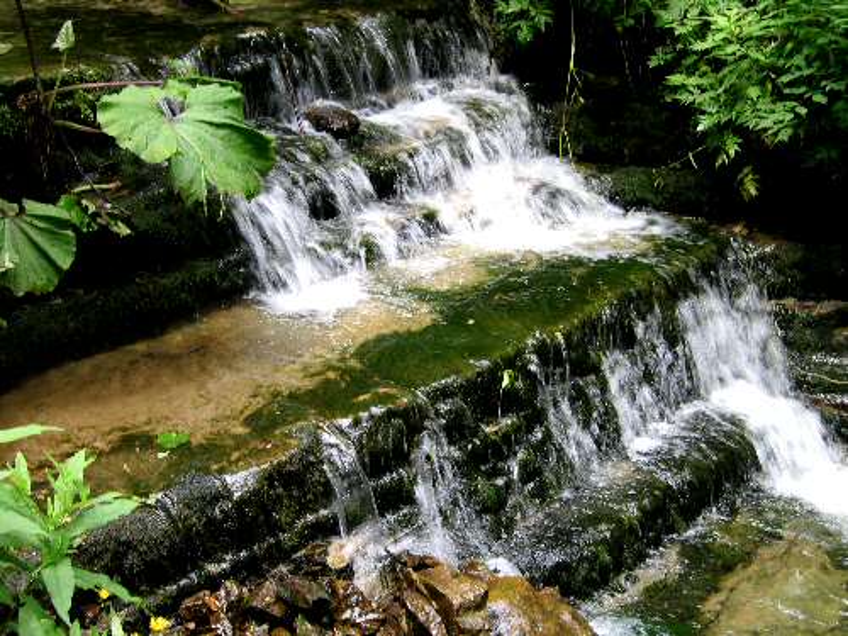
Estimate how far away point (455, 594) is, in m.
3.955
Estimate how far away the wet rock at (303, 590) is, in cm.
378.3
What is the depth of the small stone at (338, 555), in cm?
415.6
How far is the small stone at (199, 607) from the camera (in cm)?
375.2
